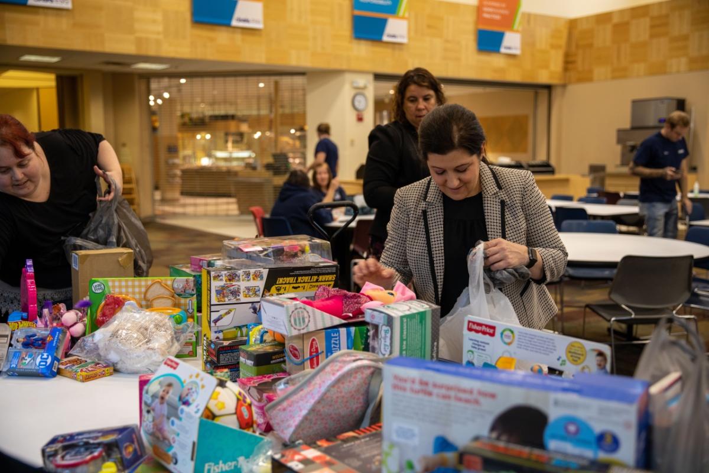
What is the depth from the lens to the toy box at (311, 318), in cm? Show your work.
Edge pixels: (260, 304), (364, 319)
Actual size parallel to the image plane ≈ 23.7 cm
Size in the image = sqrt((364 - 260)^2 + (319 - 304)^2) = 105 px
Focal length ≈ 680 px
Distance = focal length * actual size / size in the image = 680 * 23.7 / 105 = 153.5 cm
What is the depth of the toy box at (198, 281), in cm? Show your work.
Edge pixels: (169, 266), (201, 309)
Actual size parallel to the image plane ≈ 18.0 cm
Size in the image = sqrt((201 - 169)^2 + (309 - 266)^2) = 54 px
Distance = focal length * actual size / size in the image = 680 * 18.0 / 54 = 226.7 cm
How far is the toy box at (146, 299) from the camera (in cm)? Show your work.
Edge pixels: (88, 307), (196, 304)
Actual size parallel to the image plane ≈ 35.4 cm
Size in the image = sqrt((196 - 88)^2 + (307 - 304)^2) = 108 px
Distance = focal length * actual size / size in the image = 680 * 35.4 / 108 = 222.9 cm
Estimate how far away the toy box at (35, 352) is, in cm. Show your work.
Edge pixels: (7, 352), (64, 352)
Actual size parallel to the image plane ≈ 16.2 cm
Size in the image = 64 - 7 = 57 px
Distance = focal length * actual size / size in the image = 680 * 16.2 / 57 = 193.3 cm
